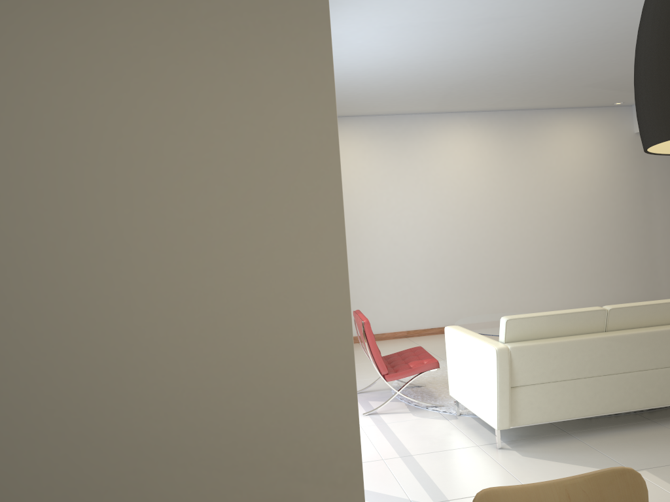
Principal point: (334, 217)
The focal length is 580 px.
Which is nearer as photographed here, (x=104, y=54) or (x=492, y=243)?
(x=104, y=54)

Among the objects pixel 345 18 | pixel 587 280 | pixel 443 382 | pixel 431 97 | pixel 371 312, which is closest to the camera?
pixel 345 18

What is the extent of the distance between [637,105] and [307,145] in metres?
1.43

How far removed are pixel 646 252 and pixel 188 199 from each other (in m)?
8.68

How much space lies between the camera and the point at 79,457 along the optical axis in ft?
6.57

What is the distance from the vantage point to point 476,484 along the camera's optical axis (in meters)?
3.53

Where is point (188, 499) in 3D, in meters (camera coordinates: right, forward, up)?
(-0.52, 2.06, -1.01)

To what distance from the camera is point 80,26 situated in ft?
6.73

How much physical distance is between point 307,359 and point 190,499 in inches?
25.0

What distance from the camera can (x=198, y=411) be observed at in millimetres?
2078

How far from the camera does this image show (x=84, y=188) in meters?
2.03

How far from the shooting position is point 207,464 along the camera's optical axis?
6.82 ft

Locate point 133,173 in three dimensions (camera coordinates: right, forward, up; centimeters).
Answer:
(-72, 206, 15)

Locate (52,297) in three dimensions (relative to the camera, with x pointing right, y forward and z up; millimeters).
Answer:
(-980, 2006, -280)

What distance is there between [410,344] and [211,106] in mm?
6203

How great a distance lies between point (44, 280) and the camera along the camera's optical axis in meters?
2.00

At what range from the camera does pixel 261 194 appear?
7.02 ft

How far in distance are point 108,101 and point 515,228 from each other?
7393 mm

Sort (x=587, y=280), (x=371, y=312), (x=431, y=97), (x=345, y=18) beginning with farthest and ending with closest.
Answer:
(x=587, y=280)
(x=371, y=312)
(x=431, y=97)
(x=345, y=18)

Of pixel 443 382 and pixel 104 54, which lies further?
pixel 443 382

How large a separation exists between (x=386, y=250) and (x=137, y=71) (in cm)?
638

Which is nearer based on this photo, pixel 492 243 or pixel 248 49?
pixel 248 49

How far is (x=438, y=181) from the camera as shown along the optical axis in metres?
8.38
